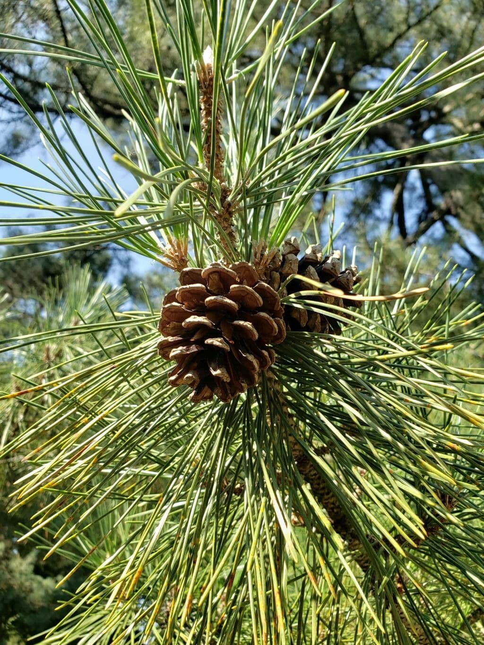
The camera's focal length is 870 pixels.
Operator: Grasp planning: width of the pine cone near (220, 330) in meters?
Robot: 0.056 m
Operator: What's the distance to the pine cone near (220, 330) from the camera position in meters?
Robot: 0.401 m
